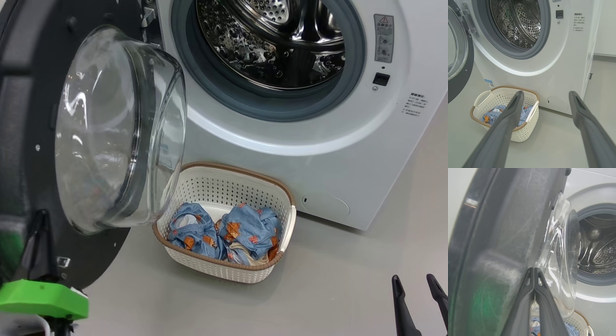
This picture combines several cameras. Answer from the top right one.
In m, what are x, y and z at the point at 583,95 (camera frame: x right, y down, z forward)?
(0.234, 0.050, 0.507)

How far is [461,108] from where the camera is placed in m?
0.74

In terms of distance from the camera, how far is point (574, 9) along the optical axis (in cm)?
27.8

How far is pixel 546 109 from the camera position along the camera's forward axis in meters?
0.63

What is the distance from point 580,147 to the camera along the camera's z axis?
0.45 m

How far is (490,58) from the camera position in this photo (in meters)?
0.57

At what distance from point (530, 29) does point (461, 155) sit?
714mm

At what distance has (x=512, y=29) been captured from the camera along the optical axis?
0.65 meters

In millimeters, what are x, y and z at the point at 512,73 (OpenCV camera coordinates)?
(-89, -50, 552)

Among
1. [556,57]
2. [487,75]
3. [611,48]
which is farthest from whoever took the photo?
[611,48]

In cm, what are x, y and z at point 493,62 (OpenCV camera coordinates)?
(-18.5, -10.8, 57.6)

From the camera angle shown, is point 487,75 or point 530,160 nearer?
point 530,160

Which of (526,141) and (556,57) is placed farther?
(526,141)

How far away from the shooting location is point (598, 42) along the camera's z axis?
84.5 cm

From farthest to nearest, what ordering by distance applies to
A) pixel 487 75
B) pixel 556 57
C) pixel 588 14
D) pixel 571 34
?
pixel 487 75, pixel 556 57, pixel 571 34, pixel 588 14

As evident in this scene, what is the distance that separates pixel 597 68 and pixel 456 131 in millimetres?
1006

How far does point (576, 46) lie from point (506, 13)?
503 mm

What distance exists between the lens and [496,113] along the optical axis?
0.56 metres

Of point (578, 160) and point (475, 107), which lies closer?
point (578, 160)

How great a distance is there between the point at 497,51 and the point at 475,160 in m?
0.54

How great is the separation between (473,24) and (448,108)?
22.16 inches

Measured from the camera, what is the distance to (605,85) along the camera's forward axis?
71.1cm

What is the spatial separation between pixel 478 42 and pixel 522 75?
0.26 meters
